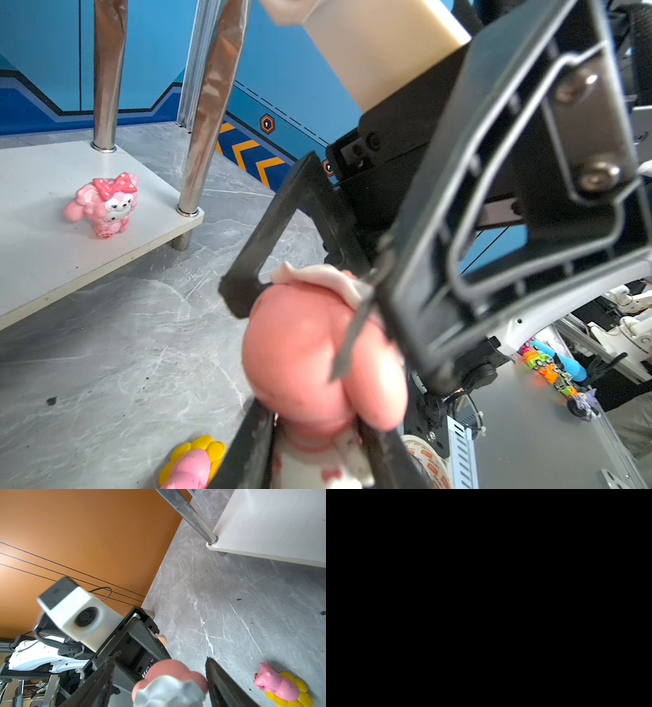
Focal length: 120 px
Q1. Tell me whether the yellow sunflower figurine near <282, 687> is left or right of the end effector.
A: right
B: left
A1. A

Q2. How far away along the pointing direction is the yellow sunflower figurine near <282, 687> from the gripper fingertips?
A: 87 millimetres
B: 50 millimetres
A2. B

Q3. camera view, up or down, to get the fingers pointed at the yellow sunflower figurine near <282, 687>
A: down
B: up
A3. A

